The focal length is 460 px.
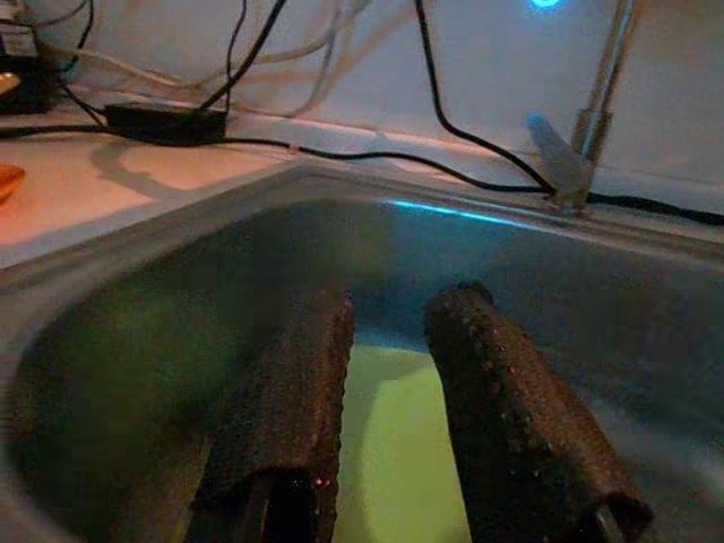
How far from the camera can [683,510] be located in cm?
34.4

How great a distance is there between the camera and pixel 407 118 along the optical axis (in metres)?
0.47

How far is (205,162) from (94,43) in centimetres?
29.0

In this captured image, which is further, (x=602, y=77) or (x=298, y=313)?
(x=602, y=77)

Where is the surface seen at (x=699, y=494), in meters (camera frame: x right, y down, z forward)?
(0.259, 0.177, 0.349)

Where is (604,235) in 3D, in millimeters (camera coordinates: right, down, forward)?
(196, -24, 368)

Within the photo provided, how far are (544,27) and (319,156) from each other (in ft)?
0.82

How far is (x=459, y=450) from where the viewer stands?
0.07 meters

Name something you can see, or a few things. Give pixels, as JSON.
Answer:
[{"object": "green plate", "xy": [397, 451]}]

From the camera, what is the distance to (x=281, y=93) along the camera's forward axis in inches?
20.16

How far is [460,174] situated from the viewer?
0.46 metres

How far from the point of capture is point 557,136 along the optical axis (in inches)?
14.08

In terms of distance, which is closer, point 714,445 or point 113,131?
point 714,445

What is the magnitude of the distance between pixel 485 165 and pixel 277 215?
0.21m

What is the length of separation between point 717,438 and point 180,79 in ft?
2.11

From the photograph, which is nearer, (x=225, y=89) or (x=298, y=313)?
(x=298, y=313)

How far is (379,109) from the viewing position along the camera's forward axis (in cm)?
48.2

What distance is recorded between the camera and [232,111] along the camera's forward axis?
537 mm
